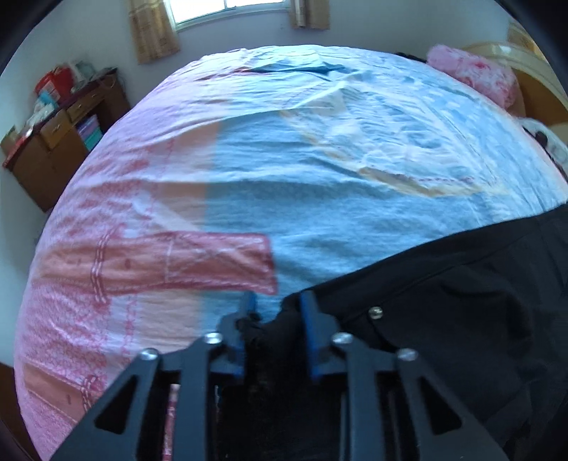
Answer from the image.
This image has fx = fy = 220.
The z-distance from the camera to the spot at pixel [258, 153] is 19 centimeters.
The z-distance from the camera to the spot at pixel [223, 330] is 9 centimeters.
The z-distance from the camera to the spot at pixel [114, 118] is 123 centimeters.
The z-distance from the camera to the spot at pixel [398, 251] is 14 centimeters.
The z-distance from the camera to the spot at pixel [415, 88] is 35 centimeters.
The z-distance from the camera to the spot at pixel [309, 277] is 13 centimeters.
